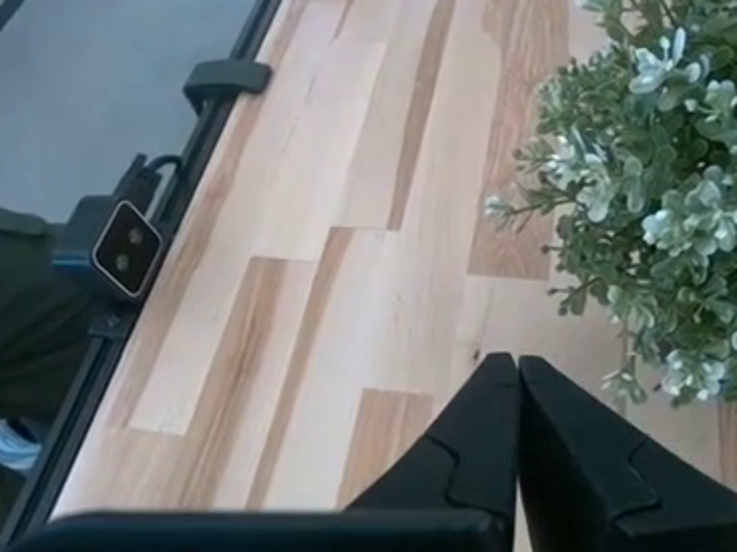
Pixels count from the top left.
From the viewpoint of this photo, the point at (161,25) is 202.3cm away.
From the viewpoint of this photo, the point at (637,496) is 5.8cm away.
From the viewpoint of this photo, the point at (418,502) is 6.0cm away.
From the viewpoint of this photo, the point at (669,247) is 16.7cm away.
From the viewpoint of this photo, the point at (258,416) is 35.0cm away.
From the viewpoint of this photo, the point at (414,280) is 37.4cm away.
